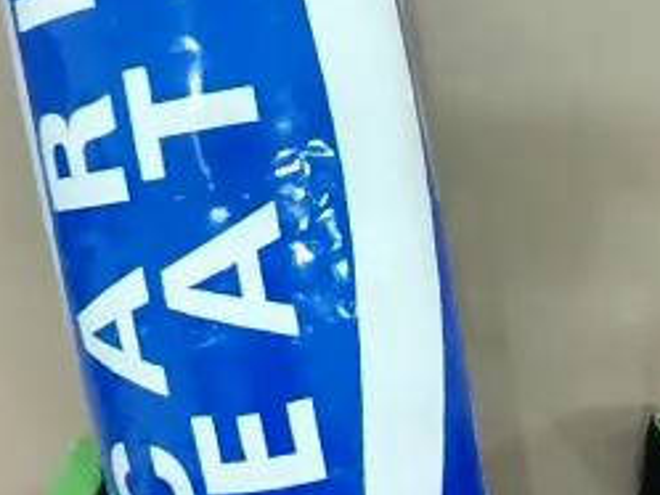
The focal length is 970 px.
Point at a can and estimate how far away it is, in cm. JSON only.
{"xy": [210, 43], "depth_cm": 9.7}
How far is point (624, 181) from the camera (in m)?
0.14
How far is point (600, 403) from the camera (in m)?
0.15
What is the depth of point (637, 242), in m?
0.14
